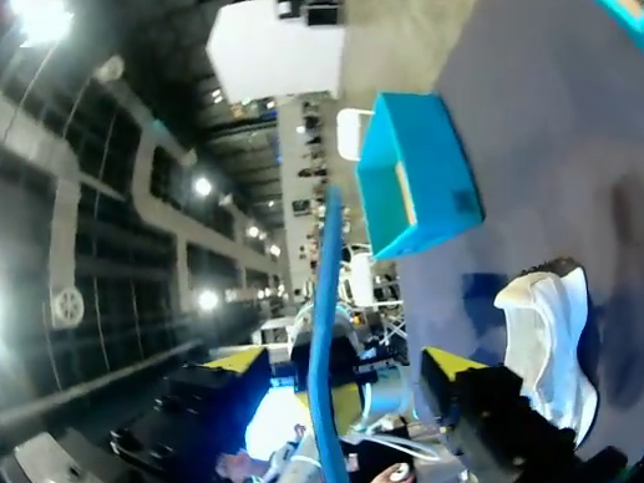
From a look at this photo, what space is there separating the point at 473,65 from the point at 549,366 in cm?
48.0

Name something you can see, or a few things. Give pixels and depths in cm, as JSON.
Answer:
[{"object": "shoe", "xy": [543, 323], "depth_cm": 20.0}]

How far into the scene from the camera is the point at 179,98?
5.576 m

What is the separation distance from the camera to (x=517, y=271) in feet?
1.090

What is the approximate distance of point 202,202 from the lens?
7.079 m

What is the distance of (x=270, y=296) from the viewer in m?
7.492

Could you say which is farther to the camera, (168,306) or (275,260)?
(275,260)

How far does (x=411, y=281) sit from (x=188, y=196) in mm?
7072

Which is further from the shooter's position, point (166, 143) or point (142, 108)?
point (166, 143)

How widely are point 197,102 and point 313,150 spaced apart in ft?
11.908

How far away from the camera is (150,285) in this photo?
4.994 metres

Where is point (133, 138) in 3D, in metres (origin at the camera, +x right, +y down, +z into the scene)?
(-4.230, -2.306, 4.403)

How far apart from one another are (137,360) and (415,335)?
5.820 metres

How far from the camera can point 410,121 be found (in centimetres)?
45.3

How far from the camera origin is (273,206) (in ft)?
25.187

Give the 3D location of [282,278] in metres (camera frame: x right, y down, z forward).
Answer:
(-1.163, 1.055, 7.516)

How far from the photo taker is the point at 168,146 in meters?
5.655

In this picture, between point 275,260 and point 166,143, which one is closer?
point 166,143
